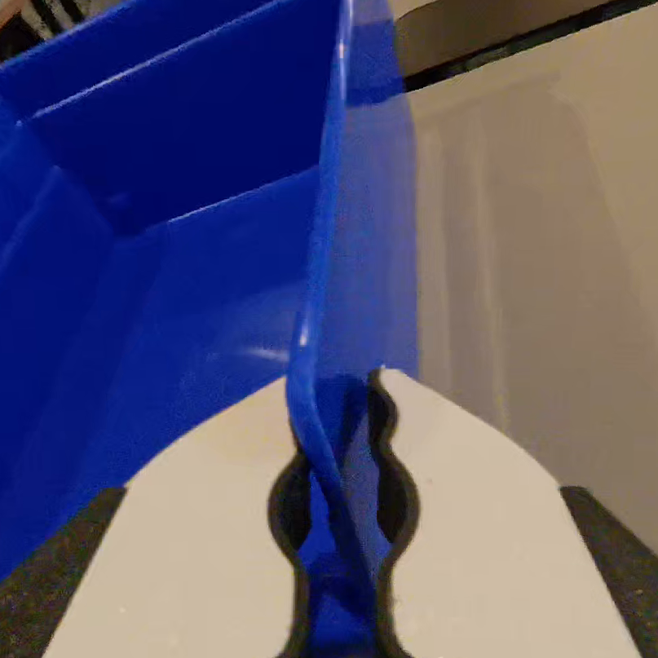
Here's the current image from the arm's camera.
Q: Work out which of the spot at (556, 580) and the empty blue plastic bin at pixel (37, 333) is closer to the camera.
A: The spot at (556, 580).
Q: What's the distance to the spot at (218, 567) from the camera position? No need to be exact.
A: 8 cm.
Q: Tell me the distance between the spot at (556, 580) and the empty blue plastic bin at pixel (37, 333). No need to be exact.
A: 30 cm.
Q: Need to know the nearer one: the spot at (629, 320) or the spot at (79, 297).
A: The spot at (629, 320).
